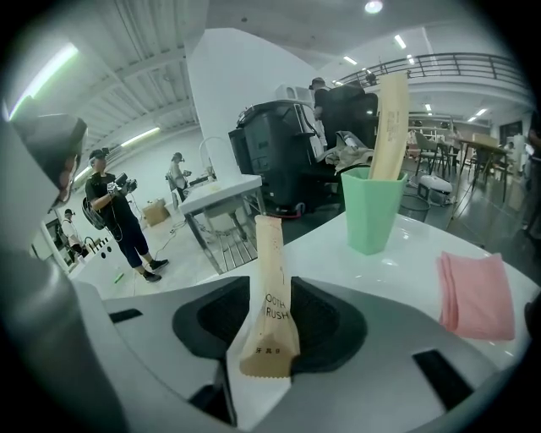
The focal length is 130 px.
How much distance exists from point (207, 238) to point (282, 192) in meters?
1.374

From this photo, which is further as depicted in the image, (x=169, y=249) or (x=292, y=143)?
(x=169, y=249)

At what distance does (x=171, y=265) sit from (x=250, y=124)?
2.131 meters

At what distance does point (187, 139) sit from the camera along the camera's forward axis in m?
3.724

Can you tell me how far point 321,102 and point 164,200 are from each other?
5493 millimetres

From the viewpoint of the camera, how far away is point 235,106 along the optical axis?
5.431ft

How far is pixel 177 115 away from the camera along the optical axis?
2.765 meters

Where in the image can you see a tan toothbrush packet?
[272, 295]

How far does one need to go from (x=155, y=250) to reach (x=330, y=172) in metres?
3.099

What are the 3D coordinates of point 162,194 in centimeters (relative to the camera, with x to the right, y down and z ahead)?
(-399.2, -79.0, 393.5)

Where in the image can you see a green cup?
[371,212]

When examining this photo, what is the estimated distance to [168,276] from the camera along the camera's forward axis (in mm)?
1371

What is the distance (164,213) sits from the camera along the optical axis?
3.912m

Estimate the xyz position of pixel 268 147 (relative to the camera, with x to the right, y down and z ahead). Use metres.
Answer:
(-0.010, -0.600, 1.041)

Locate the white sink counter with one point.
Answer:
(405,271)

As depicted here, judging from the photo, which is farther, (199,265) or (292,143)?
(199,265)

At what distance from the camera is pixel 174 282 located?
1.289 m

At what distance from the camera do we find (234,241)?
1780mm

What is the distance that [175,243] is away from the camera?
2.117 m

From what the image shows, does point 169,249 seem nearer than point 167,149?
Yes

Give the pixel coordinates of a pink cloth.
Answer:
(476, 295)
